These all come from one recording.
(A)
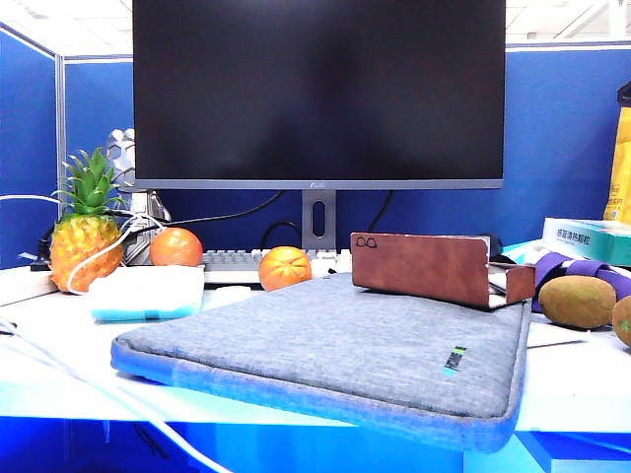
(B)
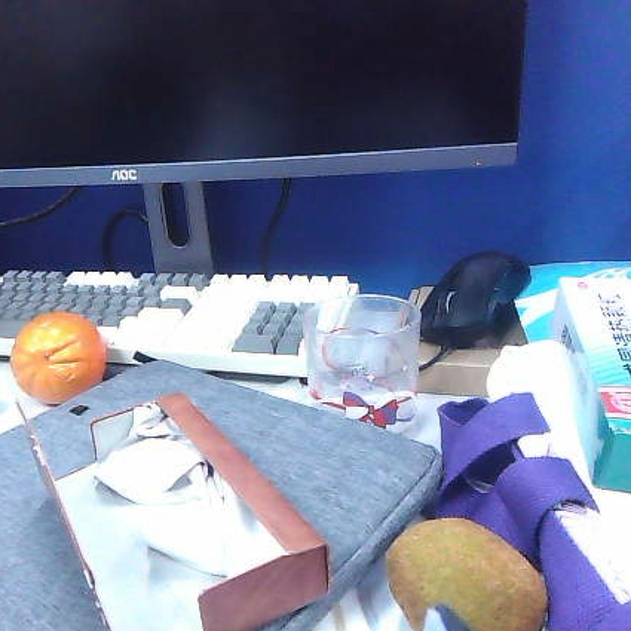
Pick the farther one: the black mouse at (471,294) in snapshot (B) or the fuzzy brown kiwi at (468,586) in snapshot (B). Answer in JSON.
{"answer": "black mouse"}
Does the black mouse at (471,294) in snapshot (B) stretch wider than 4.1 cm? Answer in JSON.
{"answer": true}
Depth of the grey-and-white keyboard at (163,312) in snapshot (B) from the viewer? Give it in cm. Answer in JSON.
{"answer_cm": 62.9}
